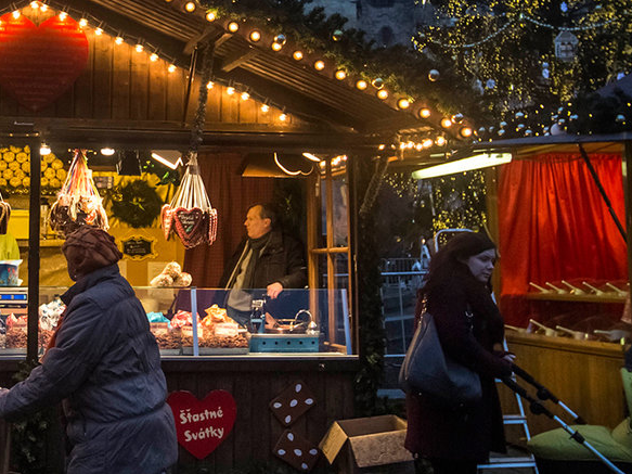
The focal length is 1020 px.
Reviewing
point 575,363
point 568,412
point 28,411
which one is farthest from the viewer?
point 575,363

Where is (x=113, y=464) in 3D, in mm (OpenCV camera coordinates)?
(-844, 937, 4258)

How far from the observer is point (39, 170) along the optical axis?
712cm

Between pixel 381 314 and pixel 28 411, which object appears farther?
pixel 381 314

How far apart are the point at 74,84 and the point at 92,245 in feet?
10.1

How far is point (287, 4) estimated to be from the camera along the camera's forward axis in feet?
21.6

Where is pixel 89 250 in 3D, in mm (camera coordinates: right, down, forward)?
(-993, 56, 4414)

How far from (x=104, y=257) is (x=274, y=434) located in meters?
3.32

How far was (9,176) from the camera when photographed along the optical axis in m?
9.79

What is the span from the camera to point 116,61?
730cm

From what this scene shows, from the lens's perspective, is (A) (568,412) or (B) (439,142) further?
(B) (439,142)

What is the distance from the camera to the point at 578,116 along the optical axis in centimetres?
789

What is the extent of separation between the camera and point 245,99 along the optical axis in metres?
7.56

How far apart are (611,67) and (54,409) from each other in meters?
15.9

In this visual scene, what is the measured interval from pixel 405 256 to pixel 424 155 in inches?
429

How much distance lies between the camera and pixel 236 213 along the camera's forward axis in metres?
10.9

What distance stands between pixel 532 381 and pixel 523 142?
2551mm

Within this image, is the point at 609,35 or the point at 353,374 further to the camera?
the point at 609,35

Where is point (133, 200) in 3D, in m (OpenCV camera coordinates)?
(-1.77, -0.36, 9.77)

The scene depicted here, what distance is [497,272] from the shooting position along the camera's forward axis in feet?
35.1

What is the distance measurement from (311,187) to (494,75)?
42.8 ft

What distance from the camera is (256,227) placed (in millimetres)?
8941

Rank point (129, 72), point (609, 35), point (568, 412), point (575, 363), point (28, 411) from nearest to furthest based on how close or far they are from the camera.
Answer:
point (28, 411) < point (568, 412) < point (129, 72) < point (575, 363) < point (609, 35)
